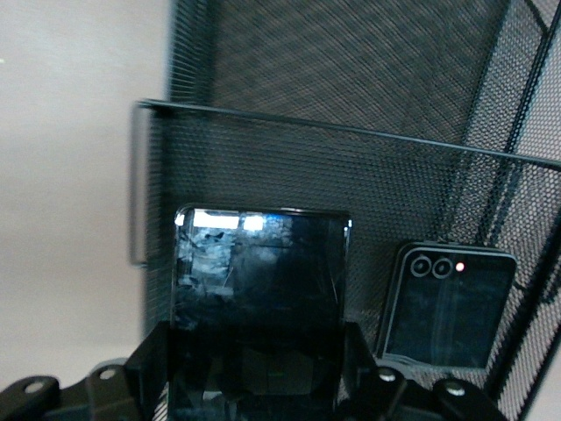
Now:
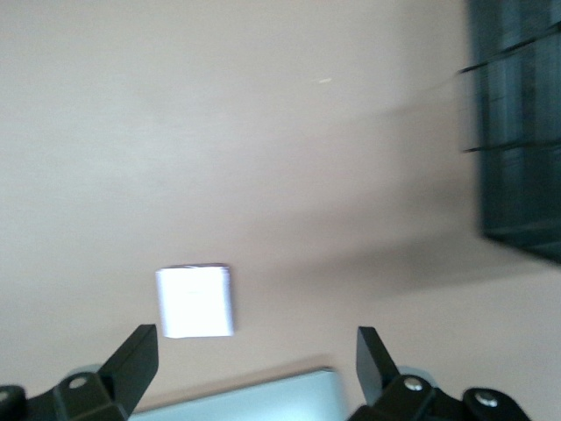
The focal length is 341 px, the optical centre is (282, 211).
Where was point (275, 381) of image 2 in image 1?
out of view
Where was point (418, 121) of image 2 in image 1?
[116, 155]
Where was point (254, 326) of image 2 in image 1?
out of view
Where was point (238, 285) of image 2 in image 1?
out of view
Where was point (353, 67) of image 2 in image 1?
[32, 58]
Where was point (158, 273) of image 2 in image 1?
out of view
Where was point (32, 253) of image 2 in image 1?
out of view
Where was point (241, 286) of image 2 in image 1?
out of view
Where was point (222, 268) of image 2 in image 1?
out of view
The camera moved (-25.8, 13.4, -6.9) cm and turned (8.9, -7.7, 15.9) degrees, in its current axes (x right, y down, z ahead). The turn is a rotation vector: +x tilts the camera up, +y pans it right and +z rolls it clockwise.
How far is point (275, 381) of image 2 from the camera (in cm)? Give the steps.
Same point in image 1: out of view, so can't triangulate
Estimated depth ≈ 41.1 cm
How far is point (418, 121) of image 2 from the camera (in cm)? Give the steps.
Same point in image 1: (116, 155)
Lens distortion: small
With the camera's turn undone = (116, 155) rotated by (-8.9, 7.7, -15.9) degrees = (168, 248)
Disparity in x = 168 - 418 = -250 px
Pixels from centre = 168 - 282 = -114 px
Depth = (focal length · move right - pixels from centre · move ahead) / disparity = (341 · (-25.8) - (-114) · (-6.9)) / (-250) = (-8797.8 - 786.6) / (-250) = -9584.4 / (-250) = 38.3 cm
